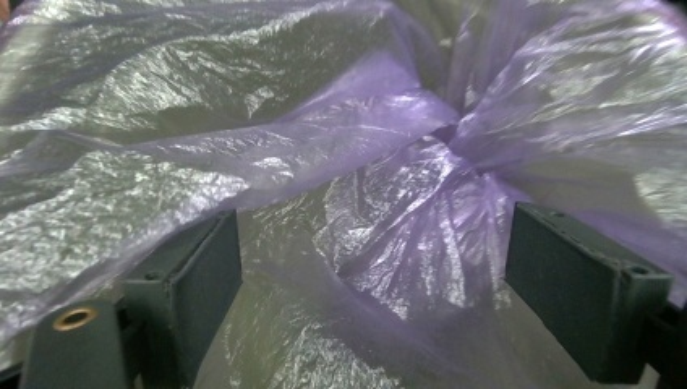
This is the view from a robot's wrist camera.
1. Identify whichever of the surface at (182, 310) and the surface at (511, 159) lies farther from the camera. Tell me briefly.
The surface at (511, 159).
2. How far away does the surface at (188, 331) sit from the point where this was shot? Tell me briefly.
Approximately 6.6 cm.
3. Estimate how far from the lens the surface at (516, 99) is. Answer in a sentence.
It's about 14.2 cm away.
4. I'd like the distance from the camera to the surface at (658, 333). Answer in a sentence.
It's about 6.1 cm away.
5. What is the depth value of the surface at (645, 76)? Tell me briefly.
Estimated at 11.8 cm.
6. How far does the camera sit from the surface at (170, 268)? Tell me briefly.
About 6.3 cm.
